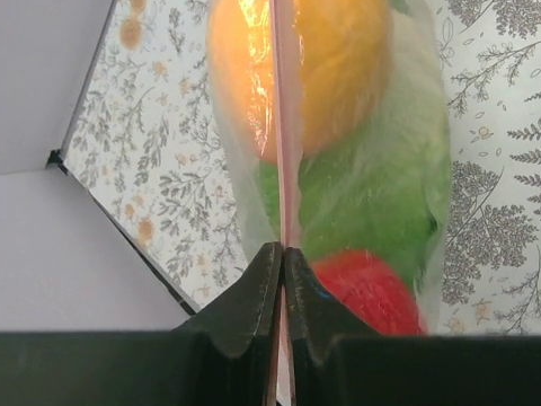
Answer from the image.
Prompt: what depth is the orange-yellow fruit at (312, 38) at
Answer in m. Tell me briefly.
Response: Estimated at 0.147 m.

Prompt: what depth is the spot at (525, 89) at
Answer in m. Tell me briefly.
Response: Estimated at 0.348 m.

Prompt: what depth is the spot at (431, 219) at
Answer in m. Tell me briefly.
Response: Estimated at 0.214 m.

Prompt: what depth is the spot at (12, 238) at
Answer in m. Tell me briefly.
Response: Estimated at 0.588 m.

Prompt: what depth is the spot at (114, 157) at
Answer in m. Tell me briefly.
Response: Estimated at 0.620 m.

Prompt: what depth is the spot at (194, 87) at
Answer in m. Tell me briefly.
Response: Estimated at 0.527 m.

